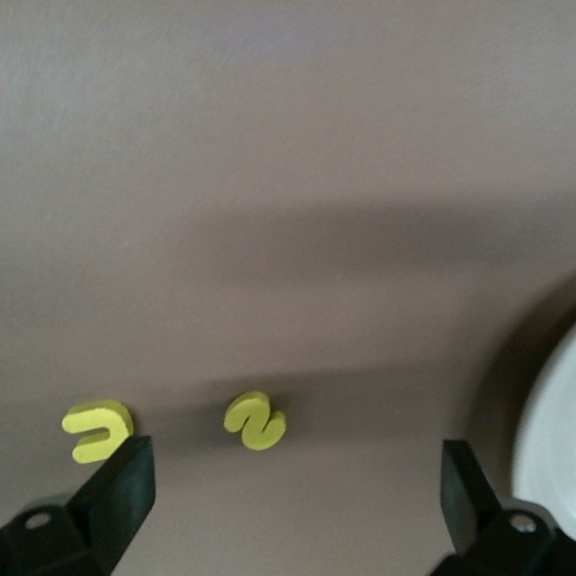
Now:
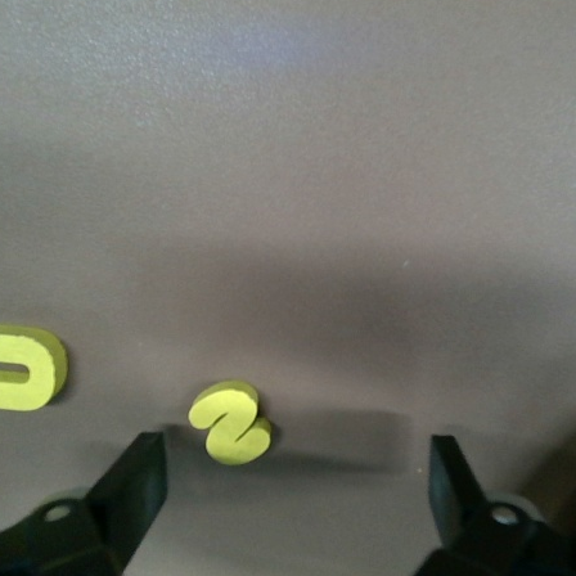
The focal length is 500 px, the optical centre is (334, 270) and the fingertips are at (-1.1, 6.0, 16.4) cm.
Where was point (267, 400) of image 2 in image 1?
[277, 397]
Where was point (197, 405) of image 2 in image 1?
[228, 417]
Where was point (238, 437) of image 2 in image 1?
[263, 429]
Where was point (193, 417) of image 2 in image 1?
[228, 425]
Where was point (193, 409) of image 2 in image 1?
[226, 420]
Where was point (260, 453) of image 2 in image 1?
[281, 435]
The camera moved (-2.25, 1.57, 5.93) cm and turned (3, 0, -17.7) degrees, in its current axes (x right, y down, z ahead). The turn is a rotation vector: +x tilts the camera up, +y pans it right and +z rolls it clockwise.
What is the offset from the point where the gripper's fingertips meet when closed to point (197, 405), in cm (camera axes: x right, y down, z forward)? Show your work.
Same point in image 1: (228, 417)
Lens distortion: small
Corrected for the turn = (228, 417) rotated by (-3, 0, 17.7) degrees = (182, 405)
Shift in x = 182 - 197 = -15 px
Pixels from centre = 182 - 334 = -152 px
Depth = (focal length * move right - pixels from centre * move ahead) / shift = (500 * (-2.25) - (-152) * 5.93) / (-15) = (-1125 - (-901.36)) / (-15) = -223.64 / (-15) = 14.9 cm
Right of the camera = (x - centre x) * depth / focal length = (197 - 334) * 14.9 / 500 = -4.1 cm
Down from the camera = (y - centre y) * depth / focal length = (405 - 270) * 14.9 / 500 = 4.0 cm
From the fingertips = (right, down, depth) - fingertips = (-4.1, 4.0, 14.9) - (-1.1, 6.0, 16.4) = (-3.0, -2.0, -1.5) cm
Between the fingers? no
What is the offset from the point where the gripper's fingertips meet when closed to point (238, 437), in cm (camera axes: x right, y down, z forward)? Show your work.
Same point in image 1: (263, 429)
Lens distortion: small
Corrected for the turn = (263, 429) rotated by (-3, 0, 17.7) degrees = (212, 428)
Shift in x = 212 - 238 = -26 px
Pixels from centre = 212 - 334 = -122 px
Depth = (focal length * move right - pixels from centre * move ahead) / shift = (500 * (-2.25) - (-122) * 5.93) / (-26) = (-1125 - (-723.46)) / (-26) = -401.54 / (-26) = 15.4 cm
Right of the camera = (x - centre x) * depth / focal length = (238 - 334) * 15.4 / 500 = -3.0 cm
Down from the camera = (y - centre y) * depth / focal length = (437 - 270) * 15.4 / 500 = 5.1 cm
From the fingertips = (right, down, depth) - fingertips = (-3.0, 5.1, 15.4) - (-1.1, 6.0, 16.4) = (-1.9, -0.9, -1.0) cm
Between the fingers? yes
